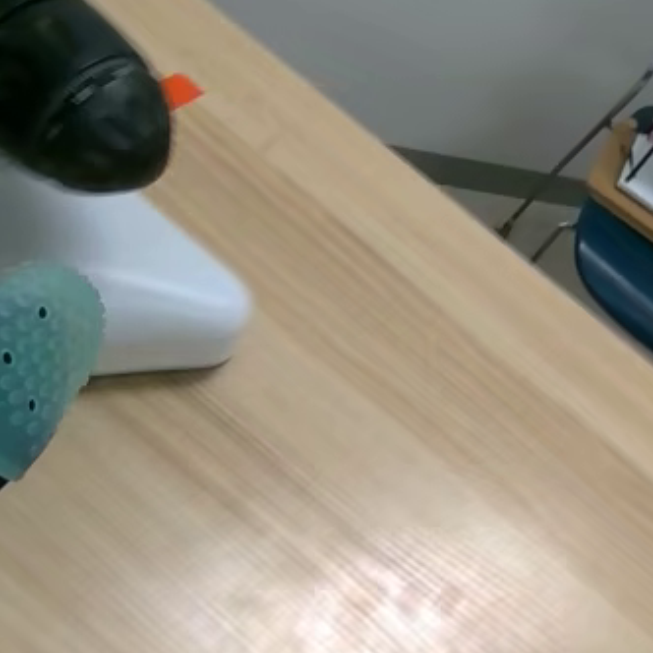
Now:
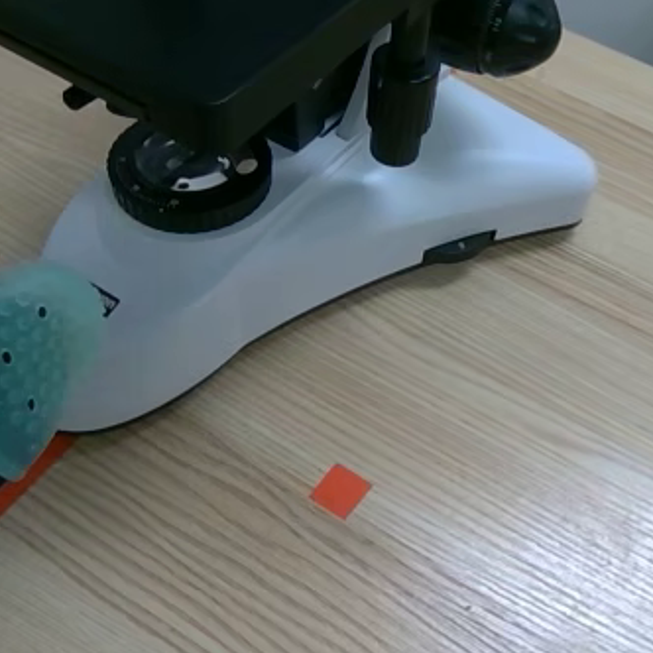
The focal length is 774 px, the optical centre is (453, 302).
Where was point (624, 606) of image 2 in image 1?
out of view
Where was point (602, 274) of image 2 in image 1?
[232, 436]
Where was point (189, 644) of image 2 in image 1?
out of view
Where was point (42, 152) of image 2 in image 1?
out of view
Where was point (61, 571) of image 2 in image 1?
out of view
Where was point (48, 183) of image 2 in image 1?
out of view
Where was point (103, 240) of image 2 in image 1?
out of view
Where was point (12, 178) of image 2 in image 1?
out of view
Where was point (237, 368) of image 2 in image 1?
out of view
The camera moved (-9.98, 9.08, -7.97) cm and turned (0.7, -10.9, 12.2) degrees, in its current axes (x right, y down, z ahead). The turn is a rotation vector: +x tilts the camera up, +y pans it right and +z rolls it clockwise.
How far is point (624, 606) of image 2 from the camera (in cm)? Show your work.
In image 1: out of view, so can't triangulate
Estimated depth ≈ 31.6 cm
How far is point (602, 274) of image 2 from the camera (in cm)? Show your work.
In image 1: (232, 436)
Lens distortion: small
Corrected for the turn = (232, 436) rotated by (-0.7, 10.9, -12.2) degrees = (416, 468)
Disparity in y = 468 − 274 = 194 px
Pixels from centre = 468 − 302 = 166 px
Depth = (focal length × move down − pixels from centre × move ahead) / disparity = (774 × 9.08 − 166 × (-7.97)) / 194 = (7027.92 − (-1323.02)) / 194 = 8350.94 / 194 = 43.0 cm
